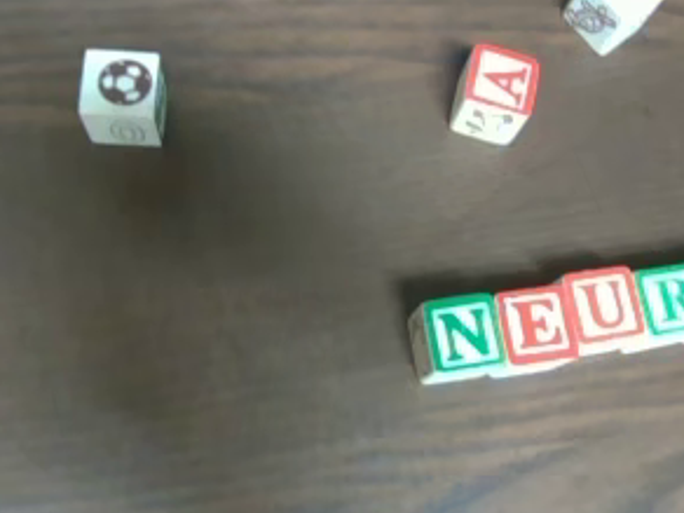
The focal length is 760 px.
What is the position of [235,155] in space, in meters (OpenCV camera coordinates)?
(-0.047, -0.045, 0.340)

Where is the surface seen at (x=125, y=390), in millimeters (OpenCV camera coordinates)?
(-86, 53, 305)

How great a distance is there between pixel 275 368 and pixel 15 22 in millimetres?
198

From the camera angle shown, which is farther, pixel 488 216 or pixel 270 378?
pixel 488 216

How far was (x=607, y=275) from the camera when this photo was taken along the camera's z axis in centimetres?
30.9

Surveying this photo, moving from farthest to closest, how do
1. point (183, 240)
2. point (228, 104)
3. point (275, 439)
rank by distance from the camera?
point (228, 104) → point (183, 240) → point (275, 439)

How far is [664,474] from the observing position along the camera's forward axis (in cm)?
31.7

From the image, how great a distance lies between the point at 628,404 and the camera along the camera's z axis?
0.325 metres

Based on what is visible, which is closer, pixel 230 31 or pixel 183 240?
pixel 183 240

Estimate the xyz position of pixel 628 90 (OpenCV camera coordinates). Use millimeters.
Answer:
(141, -82, 372)

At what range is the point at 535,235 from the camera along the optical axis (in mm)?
344

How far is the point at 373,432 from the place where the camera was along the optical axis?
0.310 m

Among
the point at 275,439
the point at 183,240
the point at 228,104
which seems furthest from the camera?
the point at 228,104

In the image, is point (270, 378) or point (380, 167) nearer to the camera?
point (270, 378)

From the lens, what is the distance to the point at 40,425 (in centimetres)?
29.8

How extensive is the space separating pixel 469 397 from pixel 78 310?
166 mm

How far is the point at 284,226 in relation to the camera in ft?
1.092

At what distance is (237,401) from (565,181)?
18.0 cm

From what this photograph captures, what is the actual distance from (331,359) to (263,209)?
0.236 ft

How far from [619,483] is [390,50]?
0.220 meters

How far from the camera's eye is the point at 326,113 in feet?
1.151

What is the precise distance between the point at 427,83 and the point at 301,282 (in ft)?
0.378

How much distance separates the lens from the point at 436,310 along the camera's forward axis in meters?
0.298
